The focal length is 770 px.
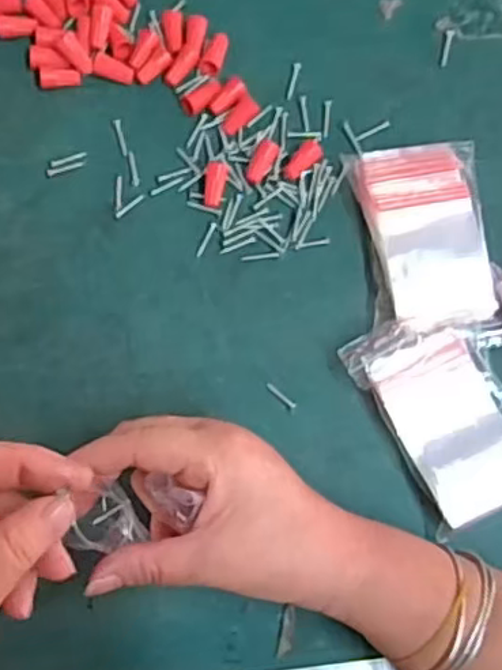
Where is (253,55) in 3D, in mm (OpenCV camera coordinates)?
(0, -155, 455)

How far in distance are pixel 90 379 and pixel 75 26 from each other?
0.656 feet

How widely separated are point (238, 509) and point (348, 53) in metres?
0.279

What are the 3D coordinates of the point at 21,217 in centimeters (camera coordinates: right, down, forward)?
(-12.7, -6.3, 42.5)

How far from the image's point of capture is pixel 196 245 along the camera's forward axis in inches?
16.71

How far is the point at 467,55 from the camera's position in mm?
467

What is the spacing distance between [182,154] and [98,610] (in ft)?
0.820

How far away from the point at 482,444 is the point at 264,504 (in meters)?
0.135

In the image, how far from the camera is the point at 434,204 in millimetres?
421

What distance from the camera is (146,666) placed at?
1.210ft

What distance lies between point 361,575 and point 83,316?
0.199m

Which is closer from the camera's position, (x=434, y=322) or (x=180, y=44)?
(x=434, y=322)

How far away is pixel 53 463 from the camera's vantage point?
28.3 centimetres

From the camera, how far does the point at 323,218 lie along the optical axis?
43.3 cm

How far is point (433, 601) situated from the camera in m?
0.327

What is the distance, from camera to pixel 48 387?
0.404 meters

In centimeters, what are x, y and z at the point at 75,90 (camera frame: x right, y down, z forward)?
(-9.9, -13.5, 44.4)

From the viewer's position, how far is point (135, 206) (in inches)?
16.88

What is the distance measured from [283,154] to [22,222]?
0.485ft
